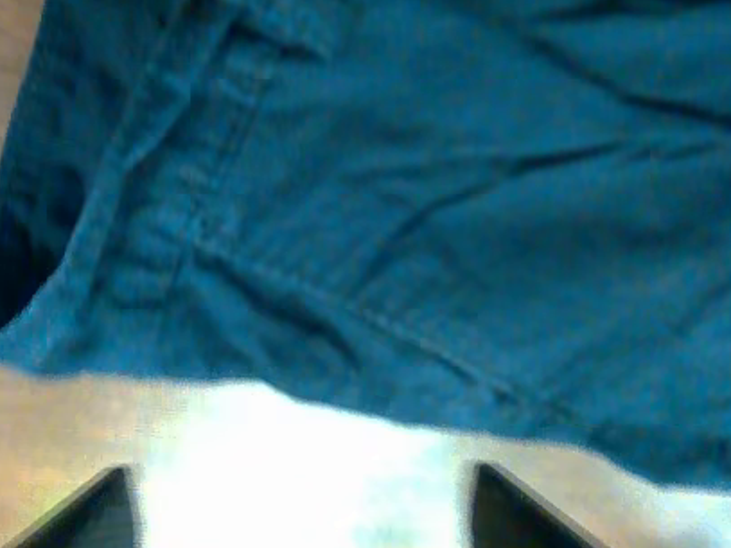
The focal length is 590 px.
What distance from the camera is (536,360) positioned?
226 mm

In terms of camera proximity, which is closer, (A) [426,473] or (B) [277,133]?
(B) [277,133]

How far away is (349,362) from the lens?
200 mm

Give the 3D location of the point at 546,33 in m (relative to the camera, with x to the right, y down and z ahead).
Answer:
(0.045, -0.061, 0.154)

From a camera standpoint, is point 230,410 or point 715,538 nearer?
point 230,410

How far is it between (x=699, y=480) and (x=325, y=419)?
214mm

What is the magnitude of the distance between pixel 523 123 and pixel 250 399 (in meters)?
0.133

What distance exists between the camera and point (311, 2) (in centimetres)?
12.6

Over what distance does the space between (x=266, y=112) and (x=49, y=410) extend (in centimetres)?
12.9

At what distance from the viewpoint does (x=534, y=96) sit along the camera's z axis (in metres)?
0.162

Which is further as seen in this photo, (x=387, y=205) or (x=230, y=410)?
(x=230, y=410)

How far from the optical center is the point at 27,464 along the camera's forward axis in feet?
0.640

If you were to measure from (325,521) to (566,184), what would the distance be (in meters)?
0.184

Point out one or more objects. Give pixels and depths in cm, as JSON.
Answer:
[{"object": "fabric", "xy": [485, 178], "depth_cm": 17.5}]

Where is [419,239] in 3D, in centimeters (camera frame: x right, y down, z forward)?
(1.6, -1.0, 18.0)

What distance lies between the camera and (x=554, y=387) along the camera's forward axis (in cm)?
24.6

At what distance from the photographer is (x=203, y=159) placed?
136mm

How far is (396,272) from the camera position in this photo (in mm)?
182
